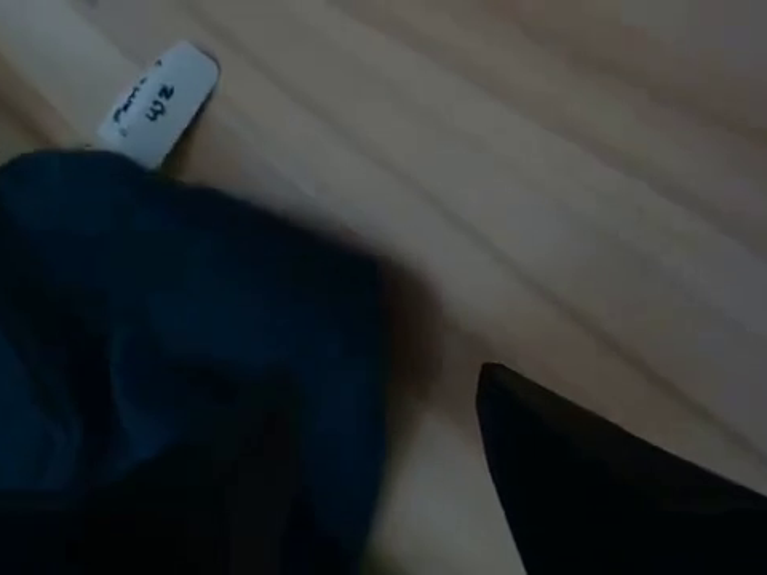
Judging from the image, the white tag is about 4.9 centimeters long.
